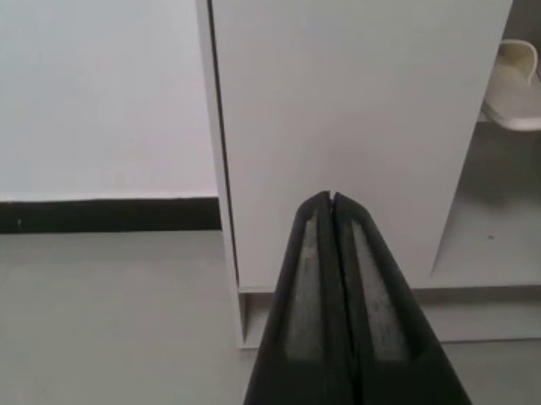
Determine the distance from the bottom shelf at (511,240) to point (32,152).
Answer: 84.7 centimeters
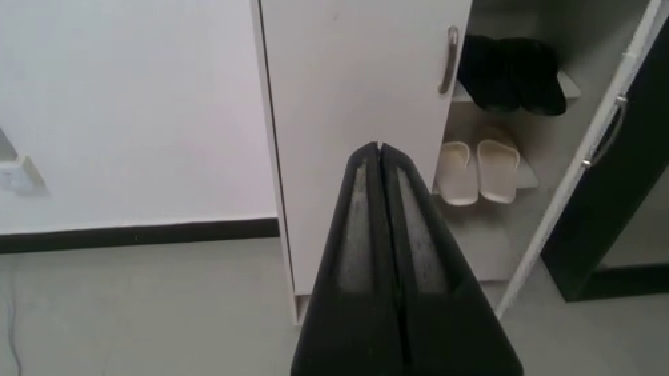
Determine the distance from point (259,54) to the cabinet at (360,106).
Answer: 17.5 centimeters
